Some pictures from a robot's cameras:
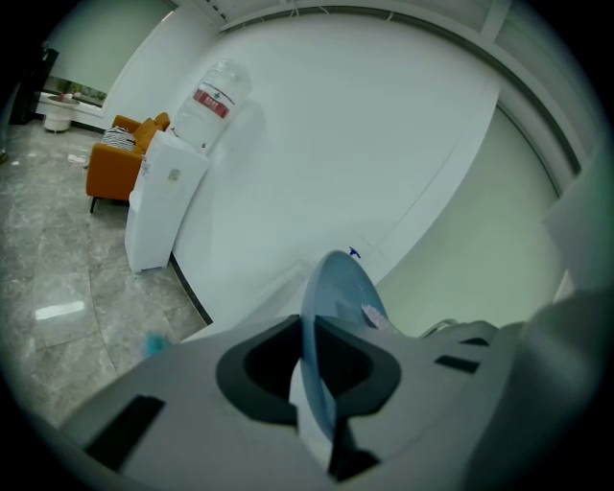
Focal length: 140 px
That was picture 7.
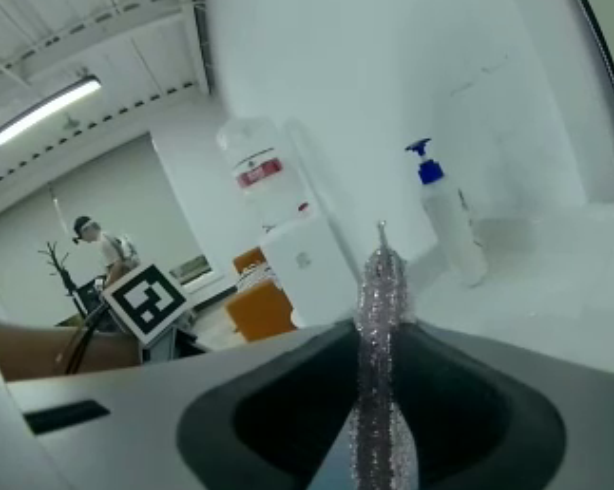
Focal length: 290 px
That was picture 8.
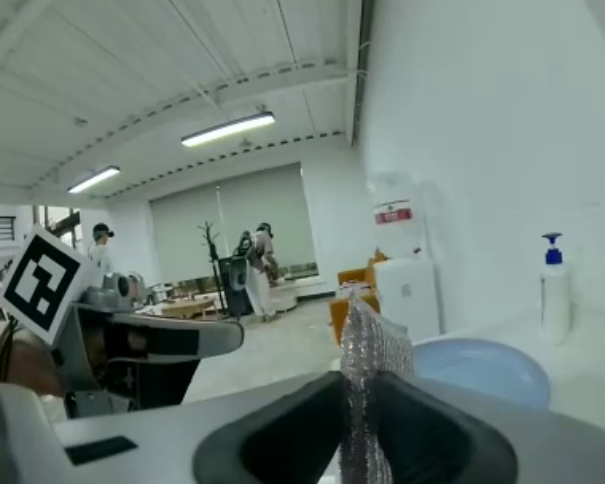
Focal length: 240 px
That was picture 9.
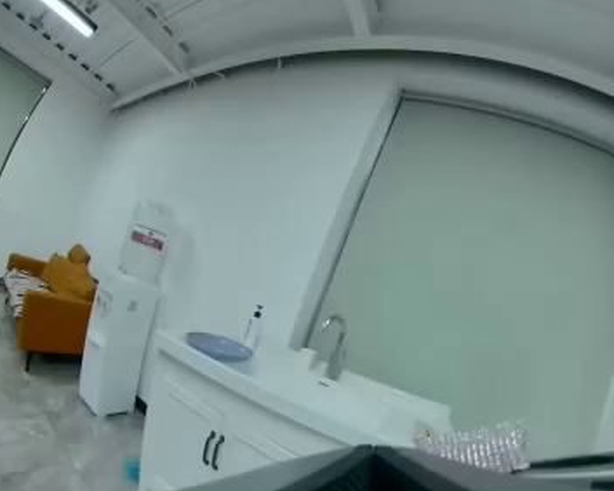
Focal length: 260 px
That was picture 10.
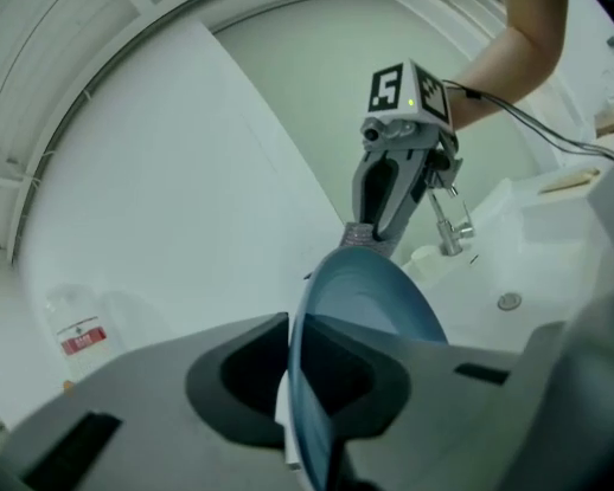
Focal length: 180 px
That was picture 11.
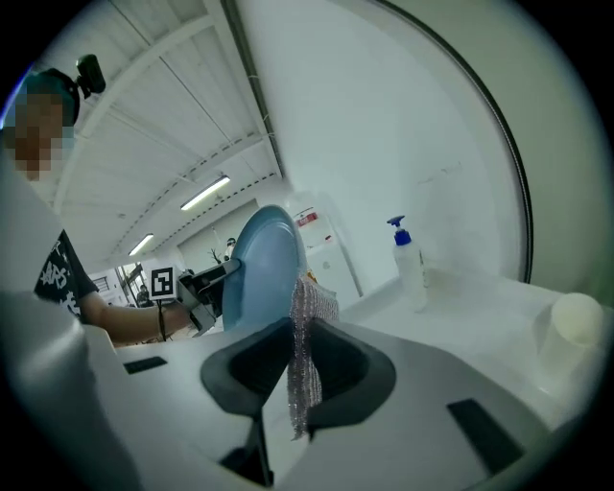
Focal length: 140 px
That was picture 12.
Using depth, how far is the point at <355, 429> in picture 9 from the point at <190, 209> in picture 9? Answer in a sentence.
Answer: Taking depth into account, the point at <355, 429> in picture 9 and the point at <190, 209> in picture 9 are 505.2 cm apart.
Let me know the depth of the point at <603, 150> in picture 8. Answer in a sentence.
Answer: Looking through the camera, the point at <603, 150> in picture 8 is about 21.8 cm away.
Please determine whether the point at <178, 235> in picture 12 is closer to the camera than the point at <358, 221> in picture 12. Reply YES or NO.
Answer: NO
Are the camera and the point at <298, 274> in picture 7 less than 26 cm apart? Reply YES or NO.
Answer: NO
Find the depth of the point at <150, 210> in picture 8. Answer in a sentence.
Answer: The photo places the point at <150, 210> in picture 8 at a depth of 387.3 cm.
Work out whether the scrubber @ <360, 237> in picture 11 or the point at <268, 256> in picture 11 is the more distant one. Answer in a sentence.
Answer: Between the scrubber @ <360, 237> in picture 11 and the point at <268, 256> in picture 11, the object deeper in the scene is the point at <268, 256> in picture 11.
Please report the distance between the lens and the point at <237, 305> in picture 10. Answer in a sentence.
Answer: The distance between the lens and the point at <237, 305> in picture 10 is 138.2 cm.
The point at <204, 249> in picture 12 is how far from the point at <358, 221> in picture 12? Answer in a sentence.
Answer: Between the point at <358, 221> in picture 12 and the point at <204, 249> in picture 12, the distance is 495.7 cm.
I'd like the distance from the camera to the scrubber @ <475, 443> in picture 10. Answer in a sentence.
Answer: The scrubber @ <475, 443> in picture 10 appears at a camera distance of 12.5 cm.
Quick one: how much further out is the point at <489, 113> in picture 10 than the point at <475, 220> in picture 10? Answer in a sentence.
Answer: Seen from the camera, the point at <489, 113> in picture 10 lies further off than the point at <475, 220> in picture 10 by about 21.4 cm.
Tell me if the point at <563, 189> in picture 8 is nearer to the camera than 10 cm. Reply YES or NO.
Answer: NO
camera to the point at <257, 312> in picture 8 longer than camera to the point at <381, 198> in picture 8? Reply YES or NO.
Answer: YES
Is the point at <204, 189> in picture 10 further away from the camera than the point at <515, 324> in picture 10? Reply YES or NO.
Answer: YES
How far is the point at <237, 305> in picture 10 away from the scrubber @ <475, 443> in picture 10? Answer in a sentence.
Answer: The distance separating the point at <237, 305> in picture 10 and the scrubber @ <475, 443> in picture 10 is roughly 135.9 cm.
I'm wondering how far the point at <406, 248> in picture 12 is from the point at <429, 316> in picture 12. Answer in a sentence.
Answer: The Euclidean distance from the point at <429, 316> in picture 12 to the point at <406, 248> in picture 12 measures 14.7 cm.
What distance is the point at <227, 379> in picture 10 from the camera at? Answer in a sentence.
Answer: As far as I can tell, the point at <227, 379> in picture 10 is 68.5 cm from the camera.
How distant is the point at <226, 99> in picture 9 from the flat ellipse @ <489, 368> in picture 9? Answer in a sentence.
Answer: The 3D distance between the flat ellipse @ <489, 368> in picture 9 and the point at <226, 99> in picture 9 comes to 312.4 cm.
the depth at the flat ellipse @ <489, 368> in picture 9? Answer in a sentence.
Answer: The distance between the camera and the flat ellipse @ <489, 368> in picture 9 comes out to 26.6 cm.
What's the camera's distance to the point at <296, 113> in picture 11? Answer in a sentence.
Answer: The estimated depth of the point at <296, 113> in picture 11 from the camera is 65.2 cm.
